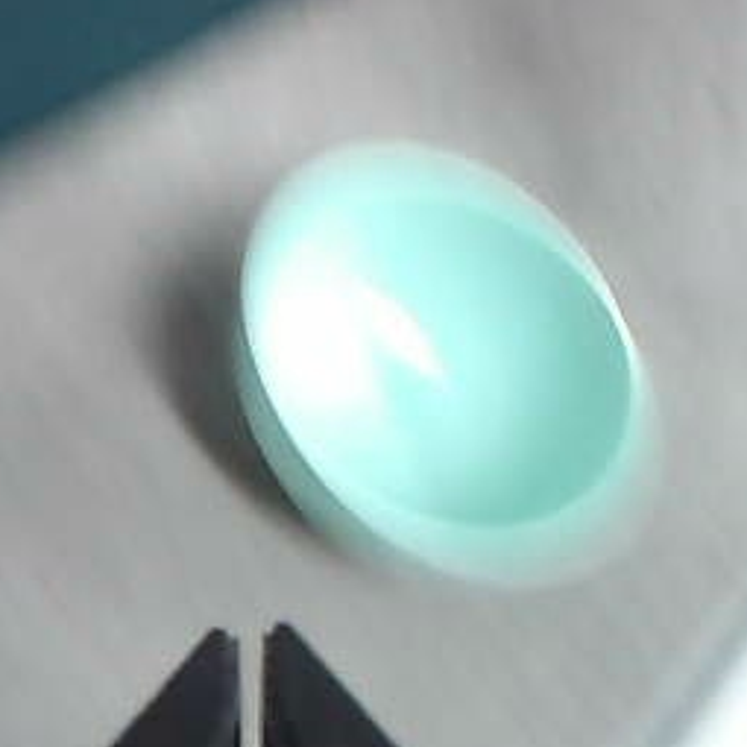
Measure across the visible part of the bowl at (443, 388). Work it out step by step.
True size ≈ 12.4 cm
Edges: (238, 363), (640, 363)
Size in the image = 640 − 238 = 402 px
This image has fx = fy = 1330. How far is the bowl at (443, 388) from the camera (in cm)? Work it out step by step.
Depth = focal length × true size ÷ size in the image = 1330 × 12.4 ÷ 402 = 41.0 cm
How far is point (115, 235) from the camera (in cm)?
41.9
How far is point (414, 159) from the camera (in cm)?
47.8
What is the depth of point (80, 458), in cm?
37.9
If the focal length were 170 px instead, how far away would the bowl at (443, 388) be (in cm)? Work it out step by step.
Depth = focal length × true size ÷ size in the image = 170 × 12.4 ÷ 402 = 5.2 cm
